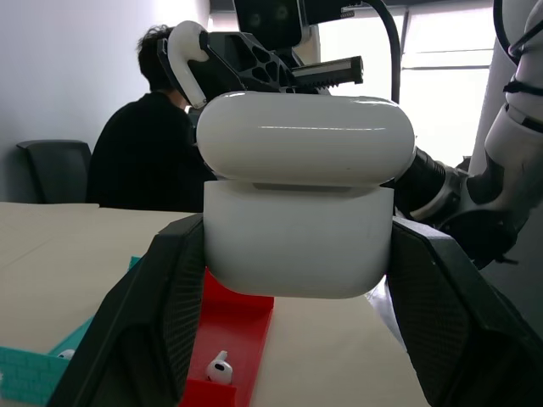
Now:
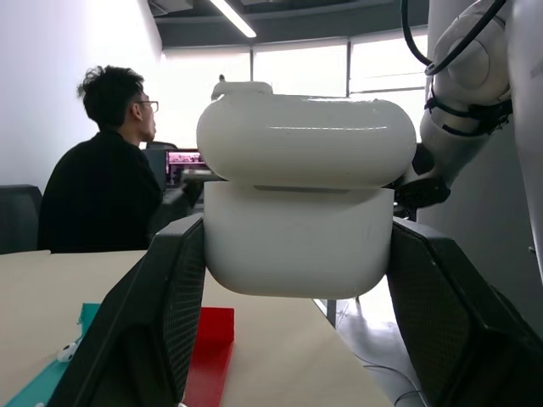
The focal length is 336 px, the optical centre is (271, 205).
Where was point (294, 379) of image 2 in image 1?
[333, 353]
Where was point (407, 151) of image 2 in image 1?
on the gripper
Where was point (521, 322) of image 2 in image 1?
on the gripper
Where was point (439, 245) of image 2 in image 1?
on the gripper
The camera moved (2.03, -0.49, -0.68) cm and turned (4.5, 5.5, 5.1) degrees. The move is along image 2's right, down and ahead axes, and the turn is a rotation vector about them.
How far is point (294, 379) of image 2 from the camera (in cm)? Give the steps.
Same point in image 1: (333, 353)
Lens distortion: small
Corrected for the turn = (333, 353) rotated by (-4.5, -5.5, -5.1) degrees = (316, 378)
Disparity in x = 316 − 294 = 22 px
Pixels from centre = 316 − 271 = 45 px
Depth = (focal length × move right − pixels from centre × move ahead) / disparity = (336 × 2.03 − 45 × (-0.68)) / 22 = (682.08 − (-30.6)) / 22 = 712.68 / 22 = 32.4 cm
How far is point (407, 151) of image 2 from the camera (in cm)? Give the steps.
Same point in image 1: it moves with the camera, so can't triangulate
Estimated depth ≈ 7.5 cm
